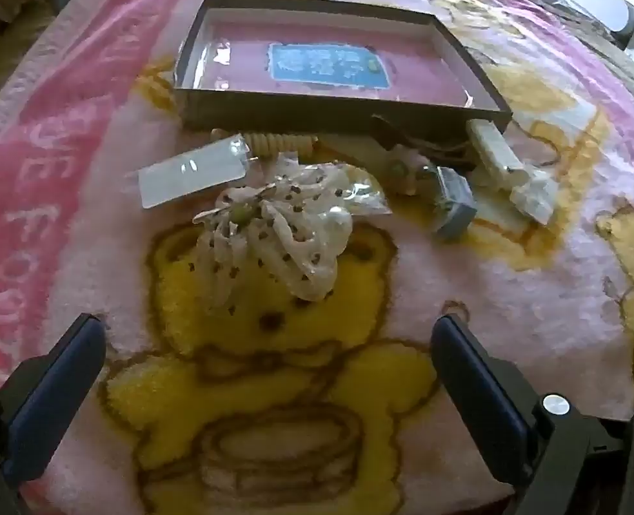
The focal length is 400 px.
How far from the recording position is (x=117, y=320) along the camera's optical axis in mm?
199

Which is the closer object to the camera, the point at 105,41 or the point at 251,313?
the point at 251,313

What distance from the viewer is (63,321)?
0.192 meters

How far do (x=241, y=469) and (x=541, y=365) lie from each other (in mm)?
194

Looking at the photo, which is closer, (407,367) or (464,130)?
(407,367)

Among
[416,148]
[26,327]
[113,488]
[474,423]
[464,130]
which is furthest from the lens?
[464,130]

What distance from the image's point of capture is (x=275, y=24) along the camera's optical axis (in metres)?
0.423

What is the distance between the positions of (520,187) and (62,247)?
1.131 feet

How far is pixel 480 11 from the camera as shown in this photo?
597 millimetres

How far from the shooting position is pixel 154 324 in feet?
0.659

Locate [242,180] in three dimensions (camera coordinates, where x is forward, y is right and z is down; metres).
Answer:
(0.271, -0.052, -0.054)

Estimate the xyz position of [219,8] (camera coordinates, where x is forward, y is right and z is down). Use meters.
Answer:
(0.402, -0.111, -0.301)

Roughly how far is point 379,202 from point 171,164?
0.462ft

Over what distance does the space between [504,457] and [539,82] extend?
56.1 centimetres

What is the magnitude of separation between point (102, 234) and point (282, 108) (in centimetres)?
16.5

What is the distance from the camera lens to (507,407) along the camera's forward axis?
2.91 inches

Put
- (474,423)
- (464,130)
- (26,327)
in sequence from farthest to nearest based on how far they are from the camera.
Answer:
(464,130), (26,327), (474,423)

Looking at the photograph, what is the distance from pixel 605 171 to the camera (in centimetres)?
37.2

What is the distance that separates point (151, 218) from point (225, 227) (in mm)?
81

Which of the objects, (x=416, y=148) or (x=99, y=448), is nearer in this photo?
(x=99, y=448)

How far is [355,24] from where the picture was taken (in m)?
0.440

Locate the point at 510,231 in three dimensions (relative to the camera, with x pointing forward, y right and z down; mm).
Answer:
(281, 150, -16)

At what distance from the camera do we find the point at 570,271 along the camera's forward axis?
26.8 centimetres
